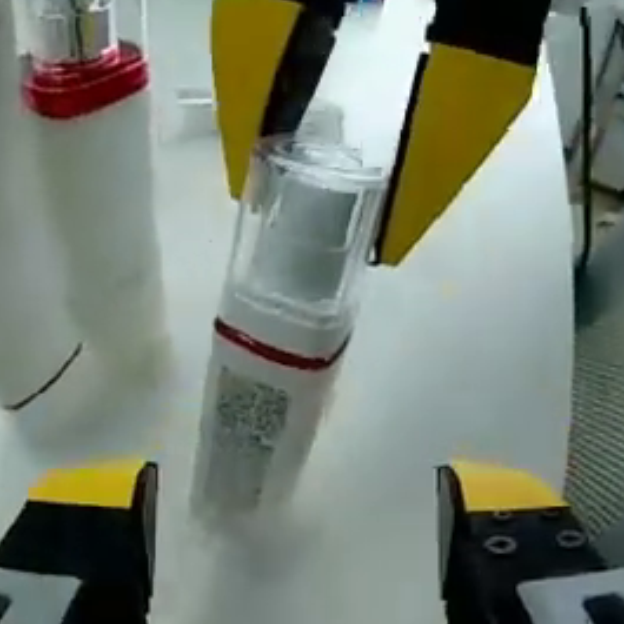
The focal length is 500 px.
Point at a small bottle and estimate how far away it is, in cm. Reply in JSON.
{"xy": [312, 206], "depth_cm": 9.1}
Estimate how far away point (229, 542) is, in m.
0.150
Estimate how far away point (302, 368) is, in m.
0.103
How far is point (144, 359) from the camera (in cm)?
20.5
